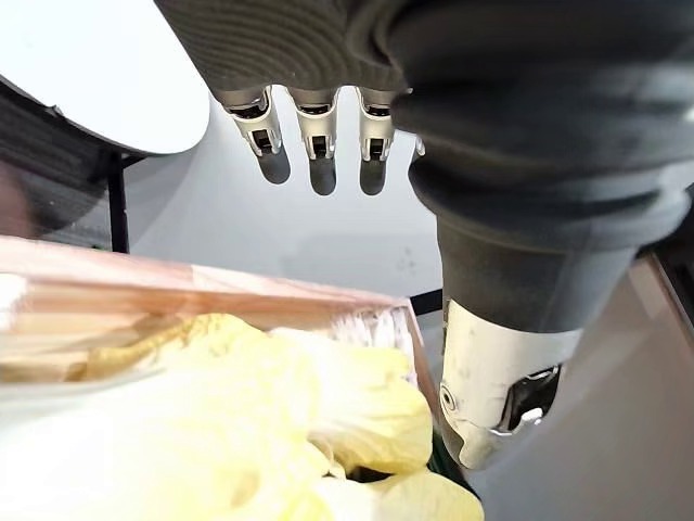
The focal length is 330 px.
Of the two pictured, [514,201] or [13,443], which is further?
[13,443]

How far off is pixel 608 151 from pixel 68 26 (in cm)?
62.3

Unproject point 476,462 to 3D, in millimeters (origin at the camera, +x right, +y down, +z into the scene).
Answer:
(52, 83, 143)

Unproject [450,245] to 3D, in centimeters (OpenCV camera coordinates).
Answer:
(2.3, -0.6, 7.9)

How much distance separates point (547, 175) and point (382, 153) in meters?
0.118

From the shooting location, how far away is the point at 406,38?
5.2cm

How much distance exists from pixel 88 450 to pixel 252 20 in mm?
131

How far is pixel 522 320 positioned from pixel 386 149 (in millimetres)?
111

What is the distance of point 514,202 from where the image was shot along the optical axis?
0.060 meters

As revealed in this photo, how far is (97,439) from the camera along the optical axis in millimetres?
107

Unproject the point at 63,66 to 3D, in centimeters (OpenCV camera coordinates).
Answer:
(-36.3, -25.2, 40.2)

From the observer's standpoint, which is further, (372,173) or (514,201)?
(372,173)

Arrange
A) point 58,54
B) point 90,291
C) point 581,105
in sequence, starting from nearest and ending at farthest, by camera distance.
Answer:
point 581,105
point 90,291
point 58,54

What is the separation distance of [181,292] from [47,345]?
5.4 centimetres

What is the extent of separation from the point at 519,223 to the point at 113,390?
0.143 meters

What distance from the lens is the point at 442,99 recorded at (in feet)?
0.181

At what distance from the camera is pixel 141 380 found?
0.129 meters

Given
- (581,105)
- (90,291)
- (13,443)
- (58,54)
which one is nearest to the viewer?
(581,105)

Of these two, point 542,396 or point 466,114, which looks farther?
point 542,396

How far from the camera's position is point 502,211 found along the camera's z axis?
0.061 m

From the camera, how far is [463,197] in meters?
0.064

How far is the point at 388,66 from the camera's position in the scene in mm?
63

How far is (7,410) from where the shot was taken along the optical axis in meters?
0.096
